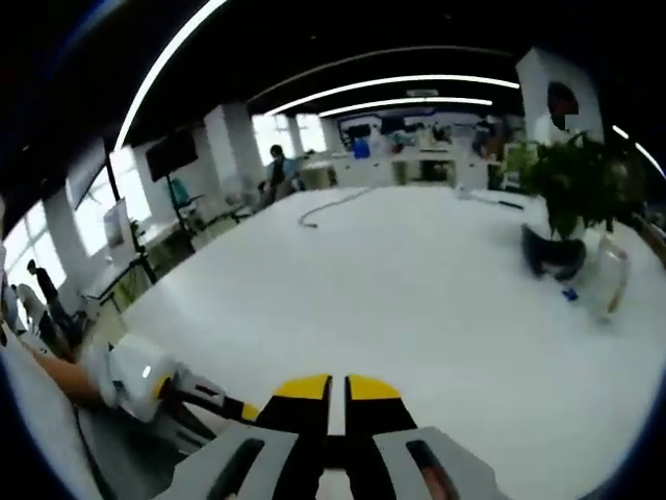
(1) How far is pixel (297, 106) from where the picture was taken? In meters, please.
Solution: approximately 4.058 meters
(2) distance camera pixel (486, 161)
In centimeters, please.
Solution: approximately 175.1 centimeters
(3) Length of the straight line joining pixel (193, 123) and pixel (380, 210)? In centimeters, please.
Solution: approximately 409.9 centimeters
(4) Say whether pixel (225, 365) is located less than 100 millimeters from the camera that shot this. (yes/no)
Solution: no
